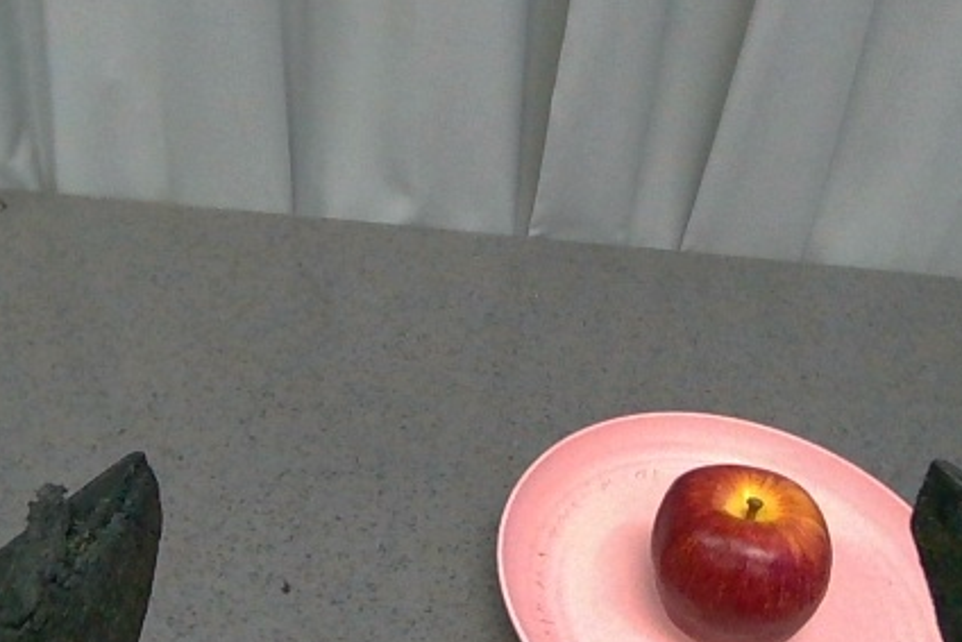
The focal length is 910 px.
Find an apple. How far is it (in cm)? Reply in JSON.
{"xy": [743, 536], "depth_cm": 38.6}
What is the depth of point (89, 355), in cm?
59.8
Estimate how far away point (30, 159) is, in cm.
80.0
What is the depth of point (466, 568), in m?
0.46
